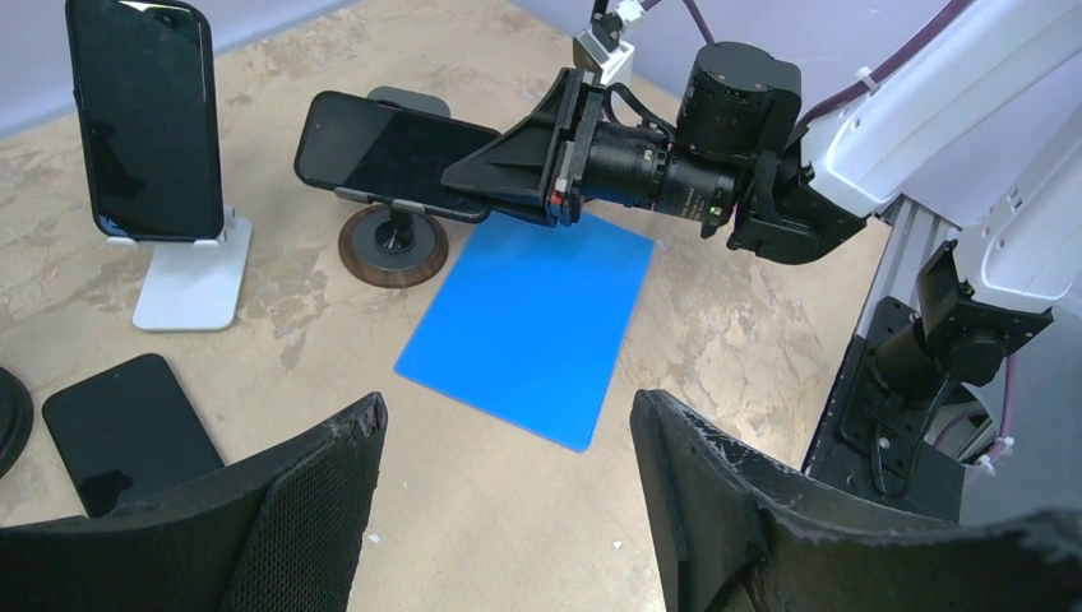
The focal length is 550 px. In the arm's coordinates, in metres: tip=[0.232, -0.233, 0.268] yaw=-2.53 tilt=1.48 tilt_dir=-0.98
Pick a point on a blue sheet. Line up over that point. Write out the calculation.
Blue sheet: at (512, 347)
Spot straight below the gripper: (462, 586)
Gap right in the image: about 0.025 m
Gap up in the image: about 0.178 m
Image right, in the arm's axes = (cos(yaw), sin(yaw)) = (cos(-2.53), sin(-2.53)) = (-0.819, -0.574)
Image up, in the arm's axes = (-sin(yaw), cos(yaw)) = (0.574, -0.819)
Move = gap right * image right + gap up * image up = 0.025 * (-0.819, -0.574) + 0.178 * (0.574, -0.819) = (0.082, -0.160) m
Target = tip + move = (0.232, -0.233) + (0.082, -0.160) = (0.314, -0.393) m
Distance to move = sqrt(0.082^2 + (-0.160)^2) = 0.180 m
Already lined up (within 0.02 m)? 0.180 >= 0.02, so no
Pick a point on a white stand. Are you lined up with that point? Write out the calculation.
White stand: at (189, 296)
Spot straight below the gripper: (462, 586)
Gap right in the image: about -0.223 m
Gap up in the image: about 0.188 m
Image right, in the arm's axes = (cos(yaw), sin(yaw)) = (cos(-2.53), sin(-2.53)) = (-0.819, -0.574)
Image up, in the arm's axes = (-sin(yaw), cos(yaw)) = (0.574, -0.819)
Move = gap right * image right + gap up * image up = -0.223 * (-0.819, -0.574) + 0.188 * (0.574, -0.819) = (0.291, -0.026) m
Target = tip + move = (0.232, -0.233) + (0.291, -0.026) = (0.523, -0.259) m
Distance to move = sqrt(0.291^2 + (-0.026)^2) = 0.292 m
Lined up (within 0.02 m)? 0.292 >= 0.02, so no
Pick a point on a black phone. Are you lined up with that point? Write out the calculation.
Black phone: at (377, 149)
Spot straight below the gripper: (462, 586)
Gap right in the image: about -0.095 m
Gap up in the image: about 0.274 m
Image right, in the arm's axes = (cos(yaw), sin(yaw)) = (cos(-2.53), sin(-2.53)) = (-0.819, -0.574)
Image up, in the arm's axes = (-sin(yaw), cos(yaw)) = (0.574, -0.819)
Move = gap right * image right + gap up * image up = -0.095 * (-0.819, -0.574) + 0.274 * (0.574, -0.819) = (0.235, -0.170) m
Target = tip + move = (0.232, -0.233) + (0.235, -0.170) = (0.467, -0.403) m
Distance to move = sqrt(0.235^2 + (-0.170)^2) = 0.290 m
Lined up (within 0.02 m)? 0.290 >= 0.02, so no
